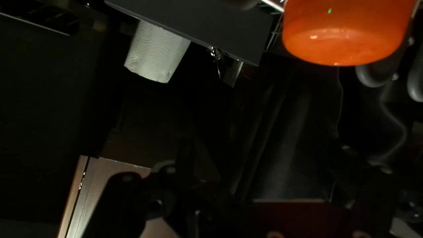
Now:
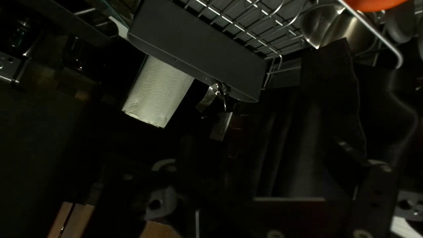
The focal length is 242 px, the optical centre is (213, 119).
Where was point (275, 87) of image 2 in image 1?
[278, 52]
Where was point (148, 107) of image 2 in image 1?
[147, 65]
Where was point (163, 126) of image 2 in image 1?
[166, 81]
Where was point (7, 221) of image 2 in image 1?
[57, 140]
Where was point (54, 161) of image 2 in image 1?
[84, 91]
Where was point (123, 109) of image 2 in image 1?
[124, 65]
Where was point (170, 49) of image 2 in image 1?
[154, 15]
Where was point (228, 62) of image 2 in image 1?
[224, 23]
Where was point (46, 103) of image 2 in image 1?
[67, 35]
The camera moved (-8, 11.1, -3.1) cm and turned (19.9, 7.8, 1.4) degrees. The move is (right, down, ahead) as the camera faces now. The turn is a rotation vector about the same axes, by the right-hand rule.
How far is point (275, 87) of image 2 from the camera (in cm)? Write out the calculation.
In image 1: (278, 52)
Lens distortion: small
Corrected for the turn = (278, 52) rotated by (-19.9, -7.8, -1.4) degrees = (241, 137)
Shift in y = 137 - 87 = 50 px
Pixels from centre = 137 - 119 = 18 px
Depth = (focal length * move down - pixels from centre * move ahead) / shift = (242 * 11.1 - 18 * (-3.1)) / 50 = (2686.2 - (-55.8)) / 50 = 2742 / 50 = 54.8 cm
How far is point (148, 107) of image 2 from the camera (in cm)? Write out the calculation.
In image 1: (147, 65)
Lens distortion: small
Corrected for the turn = (147, 65) rotated by (-19.9, -7.8, -1.4) degrees = (111, 152)
Shift in y = 152 - 107 = 45 px
Pixels from centre = 152 - 119 = 33 px
Depth = (focal length * move down - pixels from centre * move ahead) / shift = (242 * 11.1 - 33 * (-3.1)) / 45 = (2686.2 - (-102.3)) / 45 = 2788.5 / 45 = 62.0 cm
